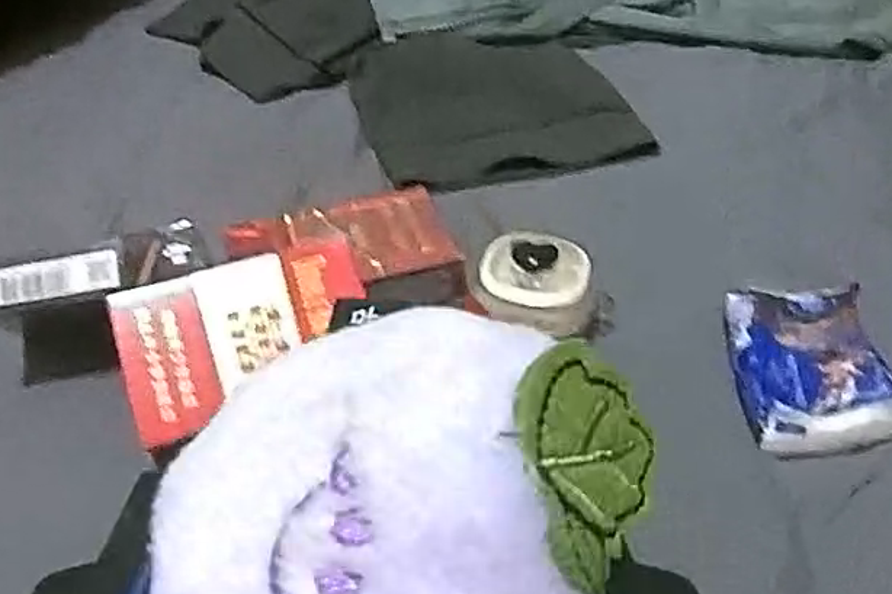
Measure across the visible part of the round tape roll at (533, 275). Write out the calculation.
Actual size ≈ 4.9 cm
Opposite edges: (474, 261), (598, 297)
Size in the image = sqrt((598 - 474)^2 + (297 - 261)^2) = 129 px
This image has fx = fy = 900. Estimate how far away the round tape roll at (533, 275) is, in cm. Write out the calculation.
Distance from the camera = focal length * actual size / size in the image = 900 * 4.9 / 129 = 34.2 cm
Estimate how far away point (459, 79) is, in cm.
48.0
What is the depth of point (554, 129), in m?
0.443
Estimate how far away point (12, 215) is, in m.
0.436
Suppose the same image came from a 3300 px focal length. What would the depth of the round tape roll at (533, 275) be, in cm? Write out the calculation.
Distance from the camera = focal length * actual size / size in the image = 3300 * 4.9 / 129 = 125.3 cm
